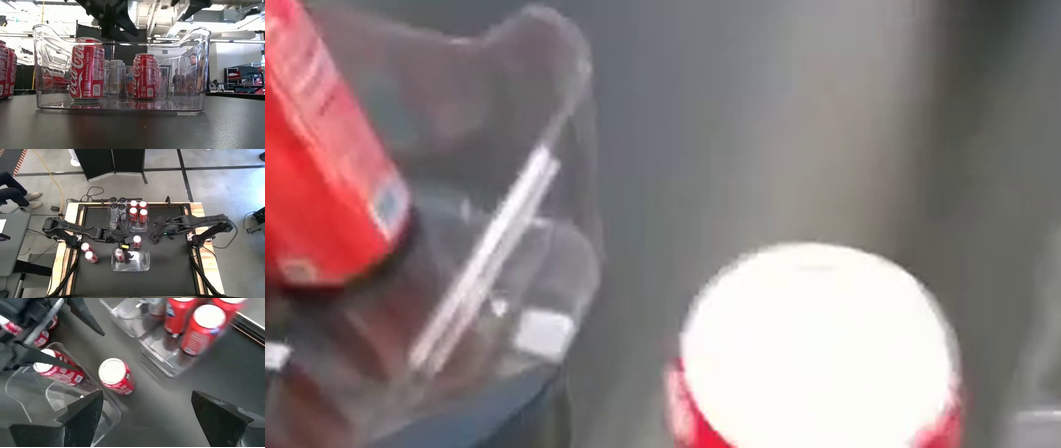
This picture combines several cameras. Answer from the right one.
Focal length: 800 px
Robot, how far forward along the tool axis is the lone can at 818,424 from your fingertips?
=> 4.6 cm.
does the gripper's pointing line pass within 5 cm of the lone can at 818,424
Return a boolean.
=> True
